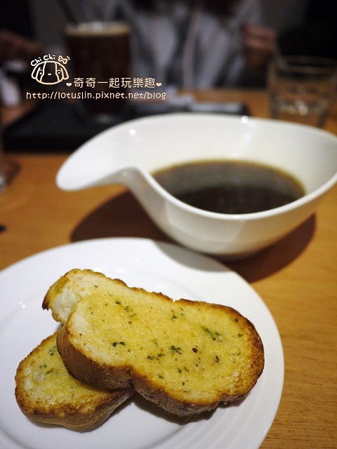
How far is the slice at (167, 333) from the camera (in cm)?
17.4
